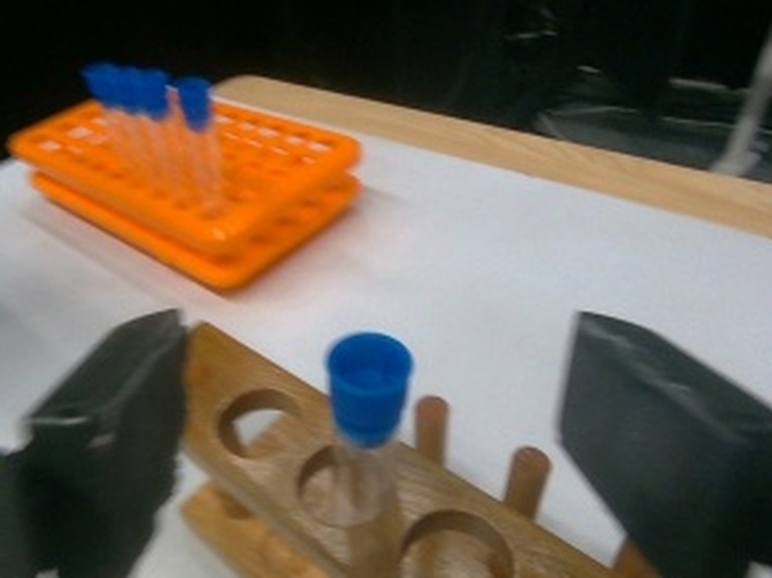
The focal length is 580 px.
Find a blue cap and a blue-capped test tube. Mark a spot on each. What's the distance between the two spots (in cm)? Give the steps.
Blue cap: at (368, 358), depth ≈ 11.1 cm
Blue-capped test tube: at (193, 86), depth ≈ 26.2 cm
Gap across the image ≈ 13.1 cm
Depth gap = 26.2 − 11.1 = 15.1 cm
Straight-line distance = √(gap across the image² + depth gap²) = √(13.1² + 15.1²) = 20.0 cm
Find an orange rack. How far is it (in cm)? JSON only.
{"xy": [291, 187], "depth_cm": 32.2}
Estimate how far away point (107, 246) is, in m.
0.387
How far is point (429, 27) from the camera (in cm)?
142.8
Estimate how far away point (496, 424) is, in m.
0.244
